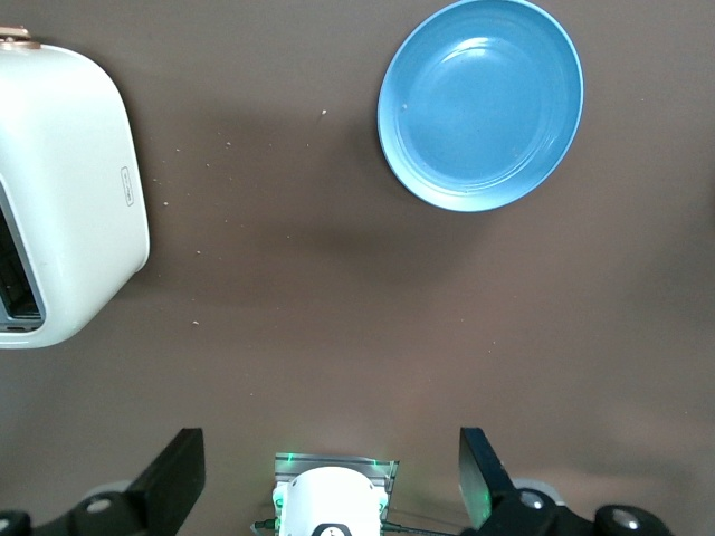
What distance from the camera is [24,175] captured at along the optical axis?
293 millimetres

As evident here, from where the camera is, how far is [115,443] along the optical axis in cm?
64.9

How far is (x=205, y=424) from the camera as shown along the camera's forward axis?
63.6 centimetres

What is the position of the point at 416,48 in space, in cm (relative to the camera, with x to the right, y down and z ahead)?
(5.0, -20.6, 39.5)

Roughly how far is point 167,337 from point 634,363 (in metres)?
0.64

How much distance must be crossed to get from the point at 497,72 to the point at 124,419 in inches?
26.02

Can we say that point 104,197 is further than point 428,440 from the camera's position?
No

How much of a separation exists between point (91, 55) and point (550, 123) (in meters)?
0.45

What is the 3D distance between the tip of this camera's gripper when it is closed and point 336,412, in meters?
0.49

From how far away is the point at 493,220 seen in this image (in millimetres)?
497

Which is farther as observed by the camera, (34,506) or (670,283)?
(34,506)

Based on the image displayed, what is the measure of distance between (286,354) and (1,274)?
0.32 m

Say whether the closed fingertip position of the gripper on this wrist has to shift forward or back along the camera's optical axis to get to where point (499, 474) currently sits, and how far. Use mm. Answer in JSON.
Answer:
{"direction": "back", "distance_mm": 47}

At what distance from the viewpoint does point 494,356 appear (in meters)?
0.59

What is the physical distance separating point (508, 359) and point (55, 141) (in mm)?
556

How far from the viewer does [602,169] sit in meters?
0.47

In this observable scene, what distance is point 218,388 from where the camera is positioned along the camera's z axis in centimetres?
60.3

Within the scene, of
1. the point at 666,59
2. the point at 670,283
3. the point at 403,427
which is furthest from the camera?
the point at 403,427

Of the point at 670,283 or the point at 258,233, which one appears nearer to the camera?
the point at 258,233

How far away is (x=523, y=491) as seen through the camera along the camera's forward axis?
0.354 feet

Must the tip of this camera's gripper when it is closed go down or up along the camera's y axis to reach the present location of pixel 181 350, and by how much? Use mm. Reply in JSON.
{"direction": "down", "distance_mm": 39}

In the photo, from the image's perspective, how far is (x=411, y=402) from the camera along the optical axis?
0.63 m

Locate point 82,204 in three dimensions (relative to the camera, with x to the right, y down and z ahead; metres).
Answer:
(-0.224, -0.055, 0.345)

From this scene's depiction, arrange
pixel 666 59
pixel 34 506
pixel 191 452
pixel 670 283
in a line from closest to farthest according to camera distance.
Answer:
pixel 191 452, pixel 666 59, pixel 670 283, pixel 34 506

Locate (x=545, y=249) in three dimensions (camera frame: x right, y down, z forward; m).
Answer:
(0.221, -0.028, 0.517)

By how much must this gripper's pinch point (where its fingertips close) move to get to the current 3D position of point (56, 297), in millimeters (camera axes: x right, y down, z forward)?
(-229, -43, 173)

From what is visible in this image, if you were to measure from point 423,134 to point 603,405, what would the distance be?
50.0cm
